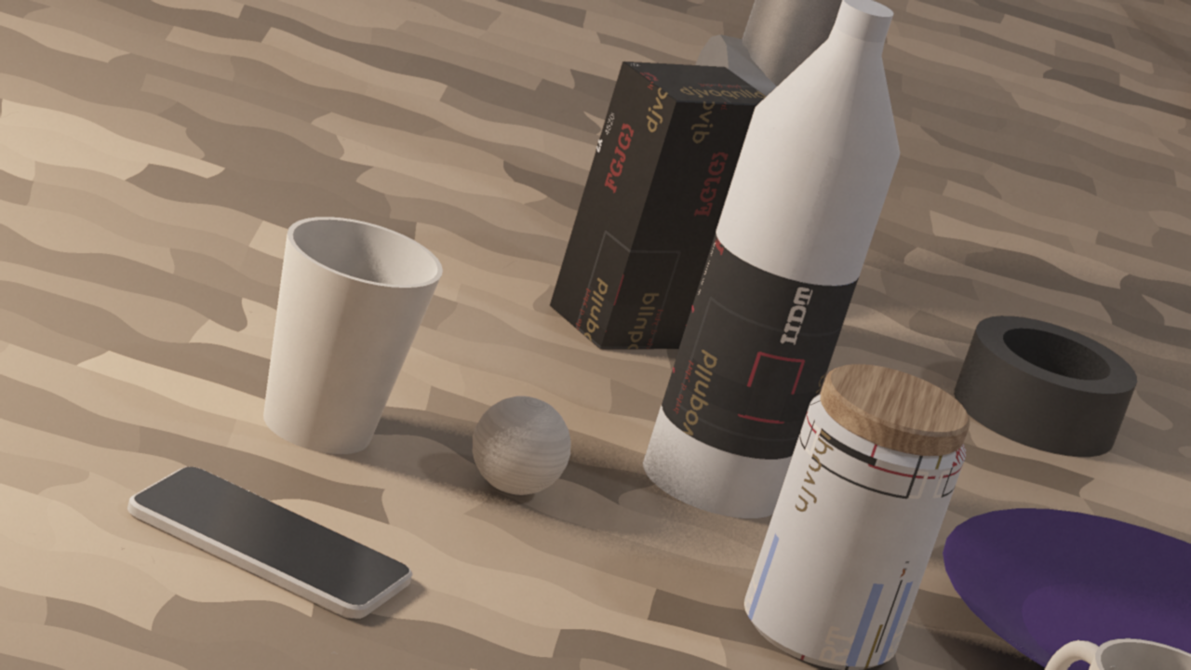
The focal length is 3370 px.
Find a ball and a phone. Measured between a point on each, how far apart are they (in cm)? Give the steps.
Ball: at (521, 445), depth ~ 191.0 cm
Phone: at (271, 542), depth ~ 178.6 cm
Offset across the image ~ 13.8 cm
Depth offset = 191.0 - 178.6 = 12.4 cm
Distance = sqrt(offset across the image**2 + depth offset**2) = sqrt(13.8**2 + 12.4**2) = 18.6 cm
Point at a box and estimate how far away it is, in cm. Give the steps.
Location: (653, 203)
Opposite edges: (613, 349), (698, 65)
Size in pixels = sqrt((698 - 613)**2 + (349 - 65)**2) = 296 px
Real size ~ 19.1 cm
Depth = focal length * real size / size in pixels = 3370 * 19.1 / 296 = 217.5 cm
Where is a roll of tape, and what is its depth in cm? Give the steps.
Location: (1045, 386)
Opposite edges: (965, 358), (1124, 414)
Size in pixels = sqrt((1124 - 965)**2 + (414 - 358)**2) = 169 px
Real size ~ 11.2 cm
Depth = focal length * real size / size in pixels = 3370 * 11.2 / 169 = 223.3 cm
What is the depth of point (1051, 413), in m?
2.222
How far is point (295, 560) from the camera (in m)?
1.775
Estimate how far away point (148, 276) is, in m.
2.082
